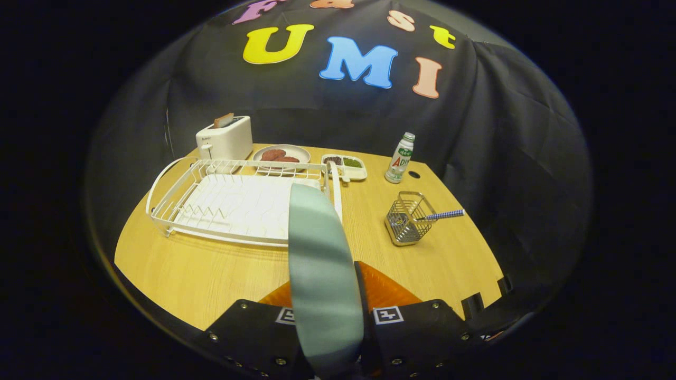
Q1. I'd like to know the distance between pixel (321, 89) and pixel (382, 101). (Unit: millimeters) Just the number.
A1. 308

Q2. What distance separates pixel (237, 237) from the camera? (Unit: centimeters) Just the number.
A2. 24.2

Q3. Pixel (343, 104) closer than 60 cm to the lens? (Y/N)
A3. N

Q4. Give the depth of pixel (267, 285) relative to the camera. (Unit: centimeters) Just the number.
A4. 23.6

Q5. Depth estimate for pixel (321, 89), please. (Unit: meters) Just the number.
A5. 0.648

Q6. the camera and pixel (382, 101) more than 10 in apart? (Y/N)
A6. Y

